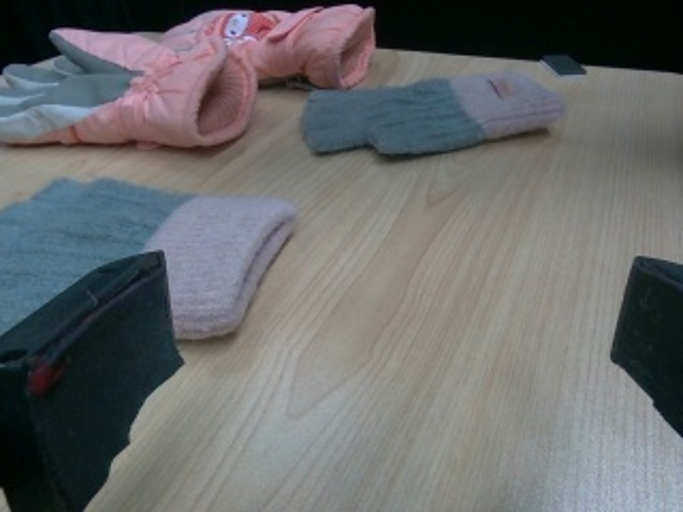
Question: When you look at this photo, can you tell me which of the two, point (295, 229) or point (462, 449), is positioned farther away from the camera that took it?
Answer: point (295, 229)

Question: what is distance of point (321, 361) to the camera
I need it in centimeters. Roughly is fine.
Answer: 16

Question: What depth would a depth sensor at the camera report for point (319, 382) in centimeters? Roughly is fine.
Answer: 15

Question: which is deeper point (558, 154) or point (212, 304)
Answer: point (558, 154)

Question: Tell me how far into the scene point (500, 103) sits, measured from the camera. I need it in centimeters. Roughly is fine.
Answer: 28

